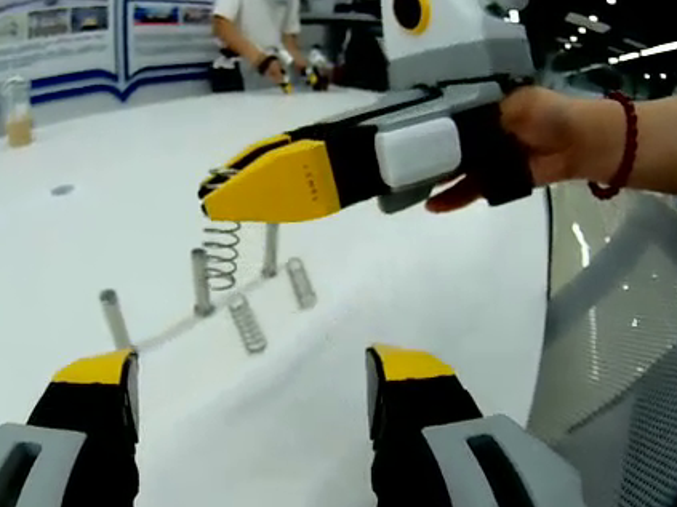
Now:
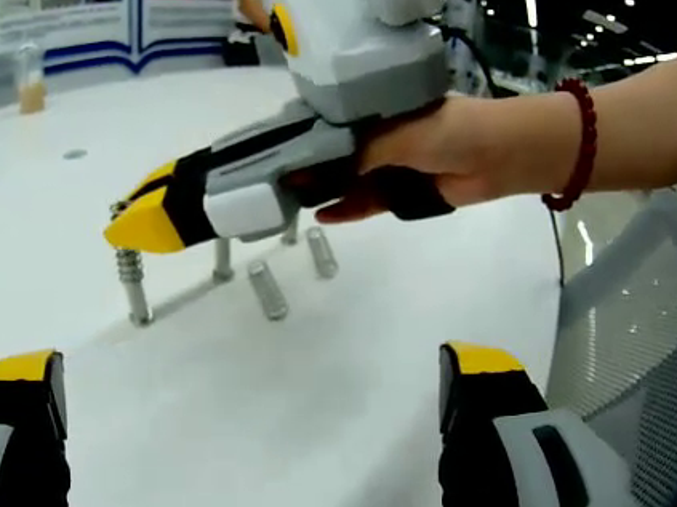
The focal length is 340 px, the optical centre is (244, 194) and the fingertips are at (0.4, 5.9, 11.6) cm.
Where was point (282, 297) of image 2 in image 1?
[261, 331]
